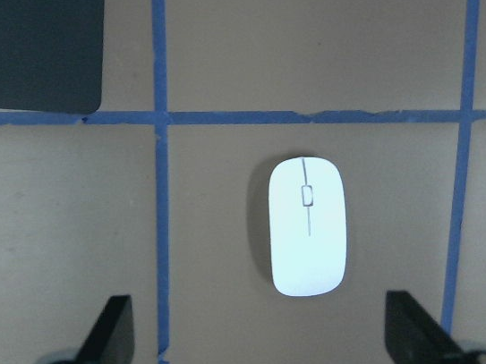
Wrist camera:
fingers to the mouse forward along the gripper's axis = 15.1 cm.
the mouse horizontal offset from tool tip = 4.9 cm right.
